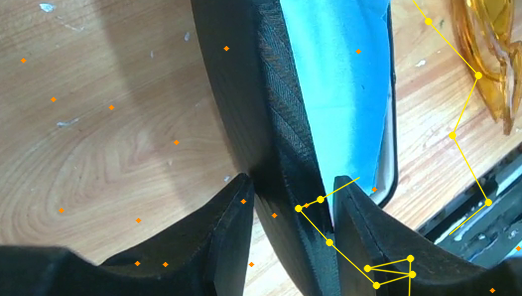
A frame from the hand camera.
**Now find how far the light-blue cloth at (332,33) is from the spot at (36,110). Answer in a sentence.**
The actual distance between the spot at (36,110) and the light-blue cloth at (332,33) is close to 4.6 in.

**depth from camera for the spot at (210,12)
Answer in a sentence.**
The z-distance from the camera to the spot at (210,12) is 4.9 in.

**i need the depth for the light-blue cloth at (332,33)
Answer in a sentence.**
The light-blue cloth at (332,33) is at a depth of 7.2 in.

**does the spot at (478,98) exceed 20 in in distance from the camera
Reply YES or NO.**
NO

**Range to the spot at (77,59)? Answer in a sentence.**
Looking through the camera, the spot at (77,59) is about 5.8 in away.

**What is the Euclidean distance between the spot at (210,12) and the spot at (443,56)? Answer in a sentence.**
The straight-line distance between the spot at (210,12) and the spot at (443,56) is 7.1 in.

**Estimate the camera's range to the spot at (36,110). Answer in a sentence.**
The estimated depth of the spot at (36,110) from the camera is 5.8 in.

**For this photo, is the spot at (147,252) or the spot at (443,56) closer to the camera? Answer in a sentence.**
Weighing the spot at (147,252) against the spot at (443,56) for camera distance, the nearer is the spot at (147,252).

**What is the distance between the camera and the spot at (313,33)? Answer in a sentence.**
The depth of the spot at (313,33) is 7.1 in.

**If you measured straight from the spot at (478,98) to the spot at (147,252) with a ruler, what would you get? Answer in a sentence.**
The direct distance between the spot at (478,98) and the spot at (147,252) works out to 11.1 in.

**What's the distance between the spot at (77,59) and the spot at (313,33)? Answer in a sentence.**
The Euclidean distance from the spot at (77,59) to the spot at (313,33) measures 3.6 in.

